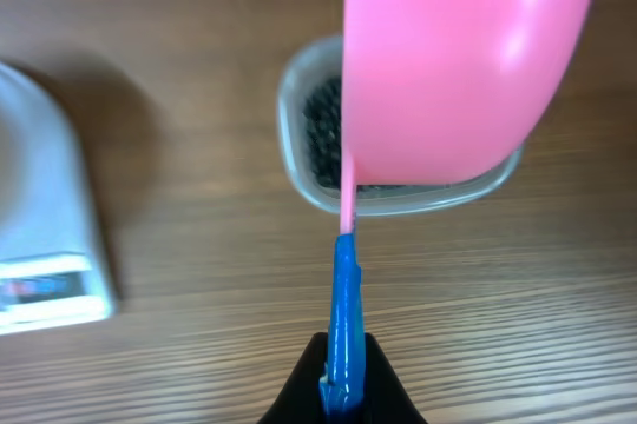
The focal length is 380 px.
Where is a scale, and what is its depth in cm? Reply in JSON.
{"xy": [40, 277], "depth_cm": 30.2}
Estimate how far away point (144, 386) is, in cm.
34.1
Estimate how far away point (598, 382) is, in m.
0.367
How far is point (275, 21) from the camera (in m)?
0.307
